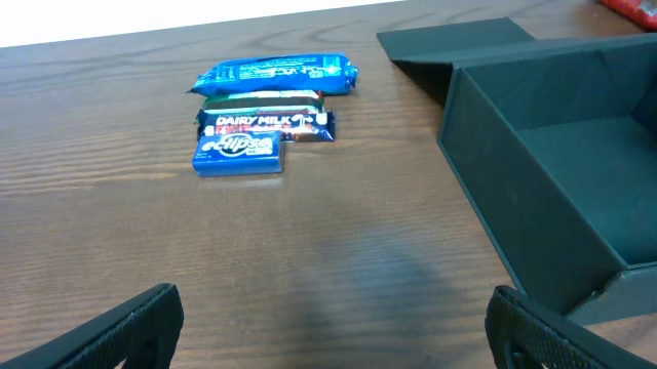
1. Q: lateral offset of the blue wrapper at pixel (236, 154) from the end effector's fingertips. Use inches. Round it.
Something like 3 inches to the left.
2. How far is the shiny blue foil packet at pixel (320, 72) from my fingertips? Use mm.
About 300 millimetres straight-line.
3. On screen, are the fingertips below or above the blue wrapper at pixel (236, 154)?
In the image, the fingertips are below the blue wrapper at pixel (236, 154).
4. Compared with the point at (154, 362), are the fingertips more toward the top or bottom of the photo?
The fingertips are closer to the top edge than the point at (154, 362).
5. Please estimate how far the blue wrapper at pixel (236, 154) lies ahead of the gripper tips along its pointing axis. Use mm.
It's 207 millimetres.
